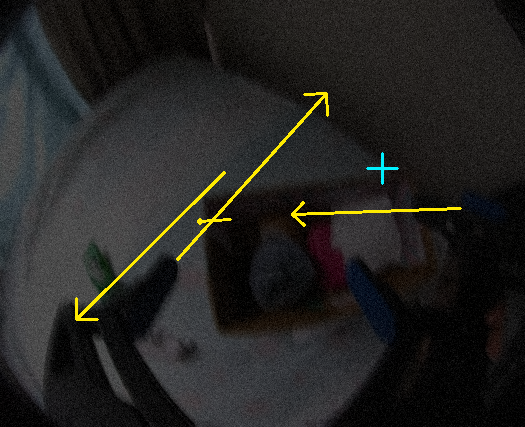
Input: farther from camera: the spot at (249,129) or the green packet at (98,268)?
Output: The spot at (249,129).
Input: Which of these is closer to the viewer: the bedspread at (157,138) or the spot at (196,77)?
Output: The bedspread at (157,138).
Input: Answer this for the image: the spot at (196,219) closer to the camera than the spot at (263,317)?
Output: No.
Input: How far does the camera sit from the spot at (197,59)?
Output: Roughly 53.3 centimetres.
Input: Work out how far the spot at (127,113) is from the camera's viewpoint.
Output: Roughly 45.2 centimetres.
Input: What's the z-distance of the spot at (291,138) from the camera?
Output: Roughly 43.9 centimetres.
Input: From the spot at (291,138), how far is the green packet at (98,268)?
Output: Roughly 51.3 centimetres.
